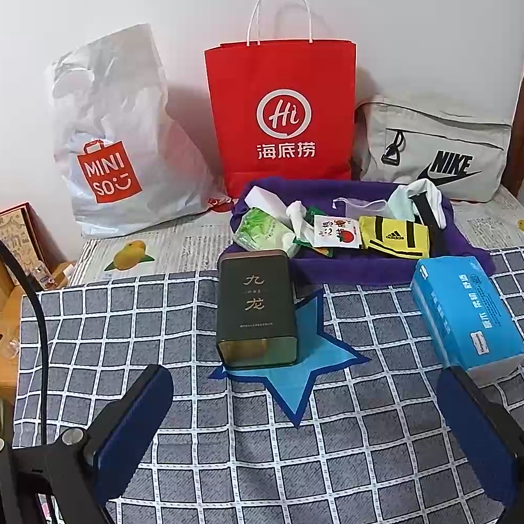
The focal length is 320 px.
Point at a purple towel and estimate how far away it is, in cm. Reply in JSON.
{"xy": [352, 266], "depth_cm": 40.1}
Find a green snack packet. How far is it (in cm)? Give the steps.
Location: (259, 231)
Edge pixels: (240, 222), (294, 254)
Span in the image = √((294 − 240)² + (254 − 222)²) = 63 px
Actual span ≈ 8.1 cm
Distance = focal length × actual span / span in the image = 320 × 8.1 / 63 = 41.1 cm
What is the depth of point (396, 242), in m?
0.442
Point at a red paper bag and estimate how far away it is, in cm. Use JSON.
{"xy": [282, 97], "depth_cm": 43.6}
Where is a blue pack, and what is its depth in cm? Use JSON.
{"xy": [476, 337], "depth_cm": 29.4}
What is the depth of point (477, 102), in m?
0.606
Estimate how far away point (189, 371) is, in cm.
32.4
